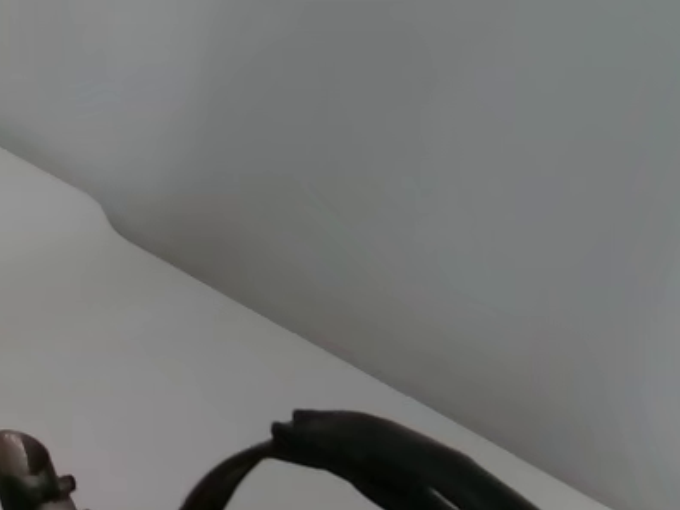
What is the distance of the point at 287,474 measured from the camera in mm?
429

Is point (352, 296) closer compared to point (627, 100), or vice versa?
point (627, 100)

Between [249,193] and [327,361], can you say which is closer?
[327,361]

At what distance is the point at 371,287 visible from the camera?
544 mm

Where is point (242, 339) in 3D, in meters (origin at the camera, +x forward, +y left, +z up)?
(0.523, 0.049, -0.043)

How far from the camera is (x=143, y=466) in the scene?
413 millimetres

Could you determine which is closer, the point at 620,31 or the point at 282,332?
the point at 620,31

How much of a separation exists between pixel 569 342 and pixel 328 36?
0.193m

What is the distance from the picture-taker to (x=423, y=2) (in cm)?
49.6

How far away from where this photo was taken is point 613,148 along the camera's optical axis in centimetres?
45.9

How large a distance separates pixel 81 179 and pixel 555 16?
0.323 meters

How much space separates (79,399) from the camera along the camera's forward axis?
0.444 meters

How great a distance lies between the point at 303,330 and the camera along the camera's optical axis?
573mm

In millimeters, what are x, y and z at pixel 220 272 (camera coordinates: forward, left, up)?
(599, 69, -10)

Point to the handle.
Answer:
(450, 507)

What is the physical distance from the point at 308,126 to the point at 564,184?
0.467 ft

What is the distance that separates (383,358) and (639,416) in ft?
0.439

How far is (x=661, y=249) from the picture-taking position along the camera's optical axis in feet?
1.499
